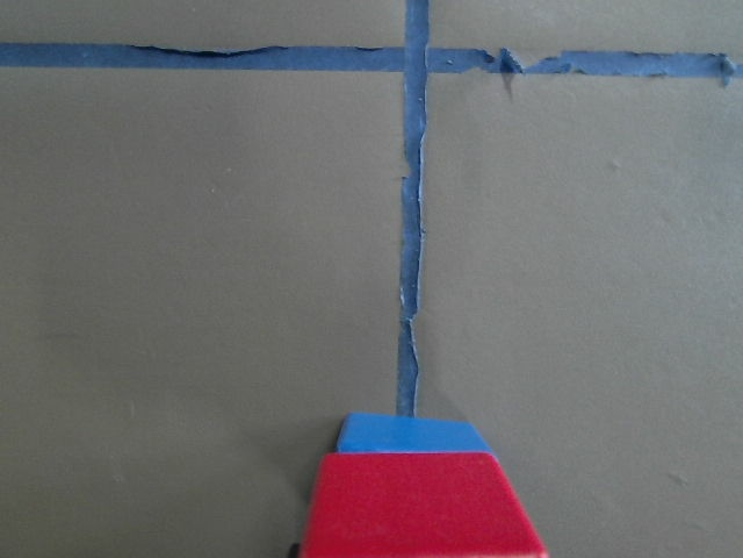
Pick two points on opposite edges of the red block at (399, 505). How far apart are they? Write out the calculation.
Actual size ≈ 5.0 cm
Edge pixels: (312, 505), (520, 505)
Size in the image = 520 - 312 = 208 px
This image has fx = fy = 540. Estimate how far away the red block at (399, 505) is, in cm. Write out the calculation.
Distance from the camera = focal length * actual size / size in the image = 540 * 5.0 / 208 = 13.0 cm
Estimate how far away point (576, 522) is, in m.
0.214
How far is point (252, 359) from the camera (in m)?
0.216
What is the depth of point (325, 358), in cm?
21.6
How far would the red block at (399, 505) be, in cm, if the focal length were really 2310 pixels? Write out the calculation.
Distance from the camera = focal length * actual size / size in the image = 2310 * 5.0 / 208 = 55.5 cm
